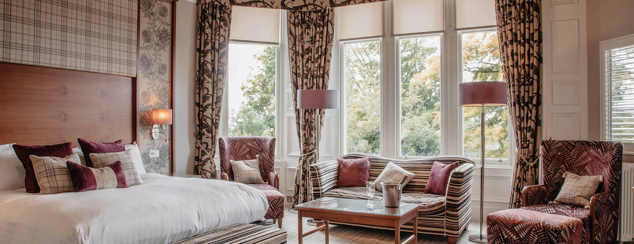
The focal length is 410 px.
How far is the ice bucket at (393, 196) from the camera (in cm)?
324.8
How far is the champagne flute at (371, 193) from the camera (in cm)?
337.1
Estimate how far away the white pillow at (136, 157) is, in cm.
420.3
